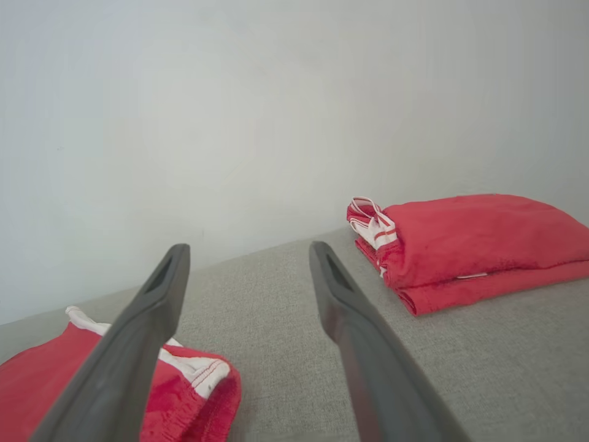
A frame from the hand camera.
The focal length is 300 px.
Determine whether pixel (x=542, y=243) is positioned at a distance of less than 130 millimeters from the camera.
no
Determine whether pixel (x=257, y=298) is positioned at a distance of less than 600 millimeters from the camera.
yes
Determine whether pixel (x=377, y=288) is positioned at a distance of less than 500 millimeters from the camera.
yes
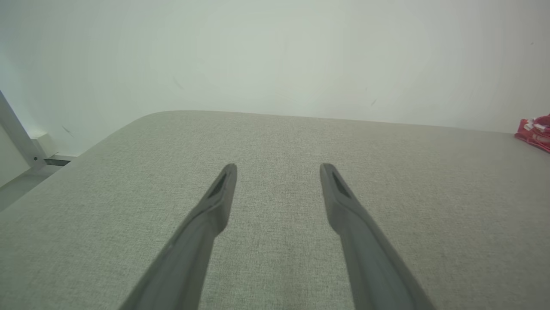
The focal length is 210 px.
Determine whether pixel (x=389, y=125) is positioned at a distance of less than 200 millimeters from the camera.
no
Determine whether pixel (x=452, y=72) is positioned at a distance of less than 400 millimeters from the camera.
no
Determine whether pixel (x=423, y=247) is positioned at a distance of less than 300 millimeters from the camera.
yes
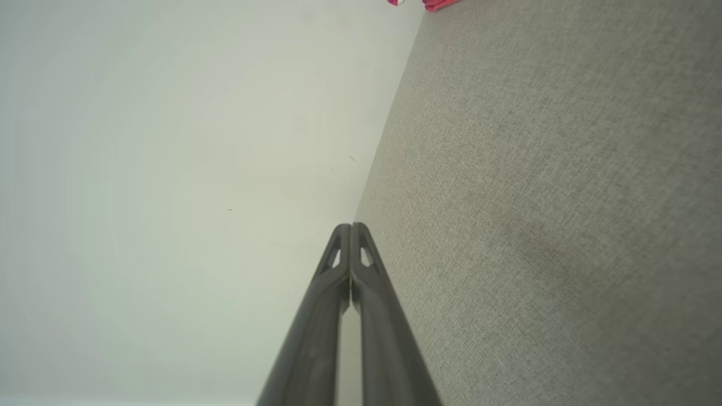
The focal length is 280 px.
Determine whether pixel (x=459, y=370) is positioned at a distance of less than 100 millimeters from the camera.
no
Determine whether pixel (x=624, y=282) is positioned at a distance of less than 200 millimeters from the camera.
yes
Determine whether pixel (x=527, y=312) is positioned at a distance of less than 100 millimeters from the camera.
no
